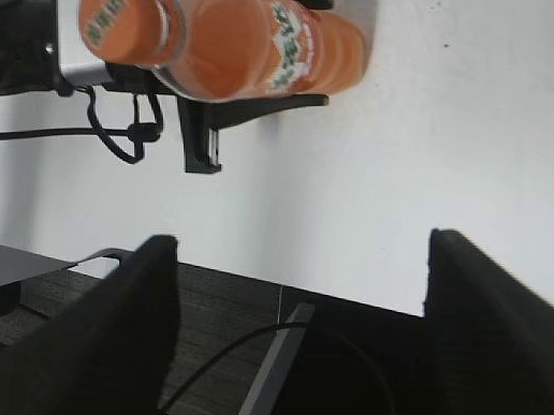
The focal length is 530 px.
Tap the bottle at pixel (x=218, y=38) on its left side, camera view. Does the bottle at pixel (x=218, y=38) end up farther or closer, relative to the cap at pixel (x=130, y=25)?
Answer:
farther
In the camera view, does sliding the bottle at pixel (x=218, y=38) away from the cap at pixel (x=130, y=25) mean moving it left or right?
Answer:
right
